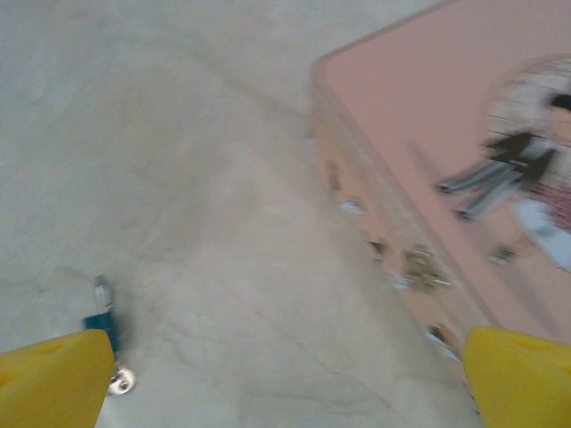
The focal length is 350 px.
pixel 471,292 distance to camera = 5.8 inches
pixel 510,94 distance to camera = 7.1 inches
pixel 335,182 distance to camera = 9.3 inches
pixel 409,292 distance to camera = 8.2 inches
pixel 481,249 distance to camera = 6.1 inches
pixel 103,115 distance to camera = 11.0 inches
